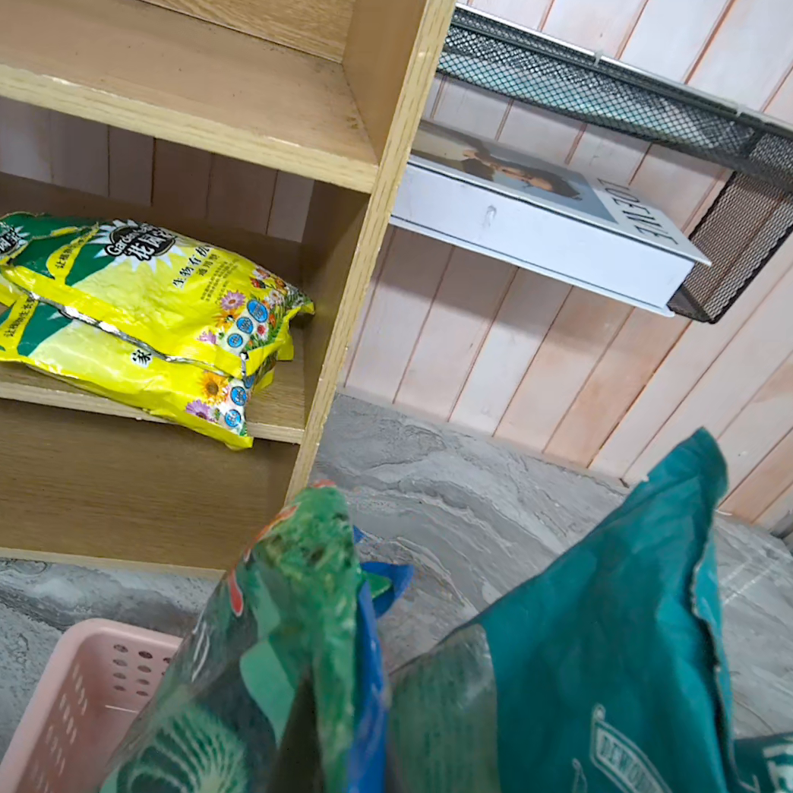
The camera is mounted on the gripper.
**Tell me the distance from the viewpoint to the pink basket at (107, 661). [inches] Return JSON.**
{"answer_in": 11.8}

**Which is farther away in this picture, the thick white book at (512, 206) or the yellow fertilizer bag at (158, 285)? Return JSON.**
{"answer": "thick white book"}

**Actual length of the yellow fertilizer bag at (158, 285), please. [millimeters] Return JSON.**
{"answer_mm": 144}

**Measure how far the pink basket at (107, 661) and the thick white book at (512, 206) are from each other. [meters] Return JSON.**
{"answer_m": 0.374}

